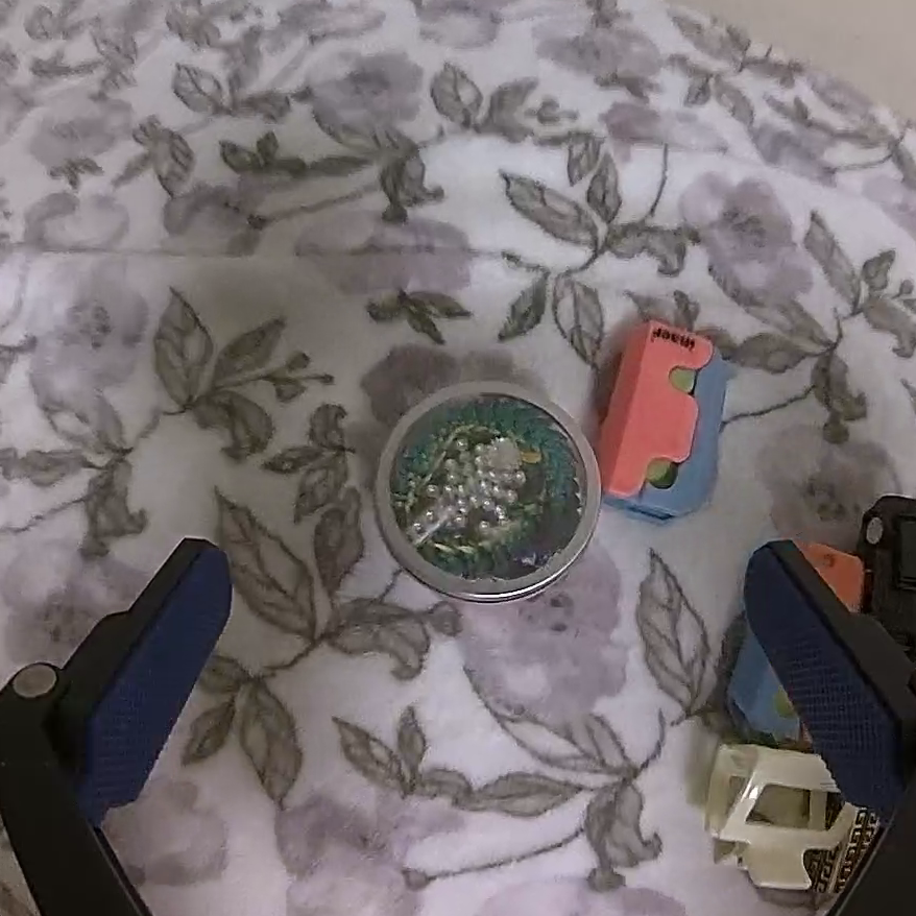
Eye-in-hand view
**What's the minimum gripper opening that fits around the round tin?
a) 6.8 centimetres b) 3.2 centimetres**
a)

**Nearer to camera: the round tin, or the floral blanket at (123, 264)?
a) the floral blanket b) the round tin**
b)

